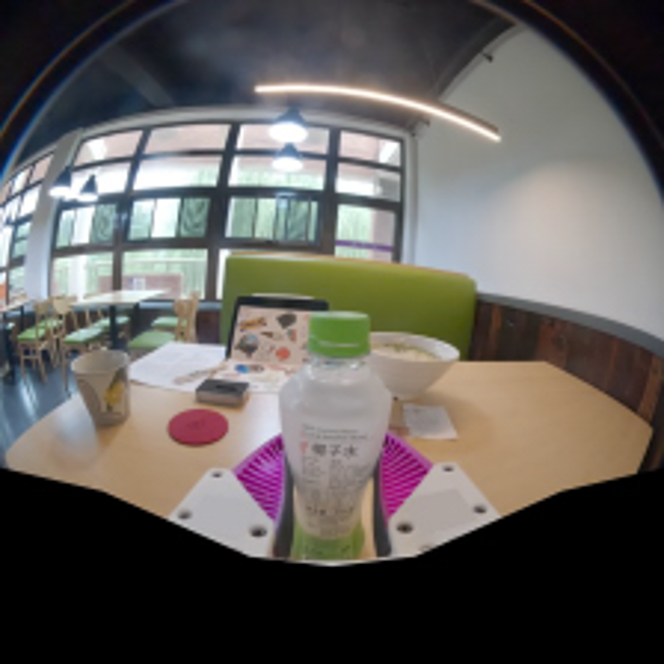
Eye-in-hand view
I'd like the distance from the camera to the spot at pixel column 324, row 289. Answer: About 4.0ft from the camera.
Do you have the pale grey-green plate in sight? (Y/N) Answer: N.
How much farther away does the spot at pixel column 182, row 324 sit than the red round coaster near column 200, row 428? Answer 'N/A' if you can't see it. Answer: My estimate is 4.6ft.
